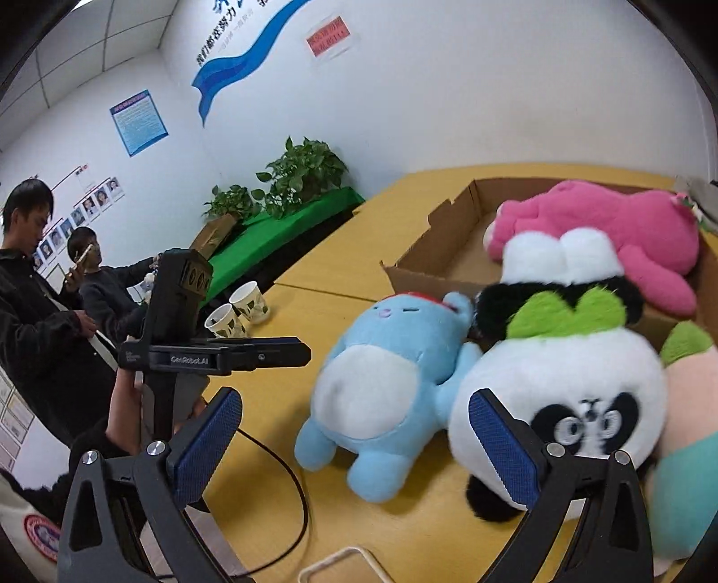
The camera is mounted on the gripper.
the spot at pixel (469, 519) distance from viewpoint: 159 millimeters
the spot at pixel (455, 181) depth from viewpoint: 786 millimeters
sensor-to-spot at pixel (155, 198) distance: 1677 millimeters
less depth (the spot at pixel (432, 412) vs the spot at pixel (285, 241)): the spot at pixel (432, 412)
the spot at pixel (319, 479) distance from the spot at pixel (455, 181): 881 millimeters
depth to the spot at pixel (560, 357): 120 millimeters
